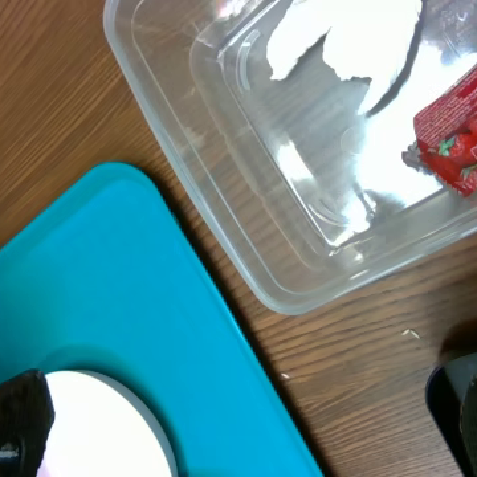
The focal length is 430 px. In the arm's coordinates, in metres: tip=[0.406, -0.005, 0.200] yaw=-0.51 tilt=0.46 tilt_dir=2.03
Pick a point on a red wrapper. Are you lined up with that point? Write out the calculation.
Red wrapper: pixel (472, 125)
Where the gripper would land: (347, 273)
Error right in the picture ~ 0.050 m
Error up in the picture ~ 0.069 m
Picture right, in the arm's axes = (cos(yaw), sin(yaw)) = (cos(-0.51), sin(-0.51)) = (0.873, -0.488)
Picture up, in the arm's axes = (-sin(yaw), cos(yaw)) = (0.488, 0.873)
Move = error right * picture right + error up * picture up = 0.050 * (0.873, -0.488) + 0.069 * (0.488, 0.873) = (0.077, 0.036) m
Goal = tip + move = (0.406, -0.005) + (0.077, 0.036) = (0.483, 0.031) m
Length of the move = sqrt(0.077**2 + 0.036**2) = 0.085 m
Lined up (within 0.02 m)? 0.085 >= 0.02, so no
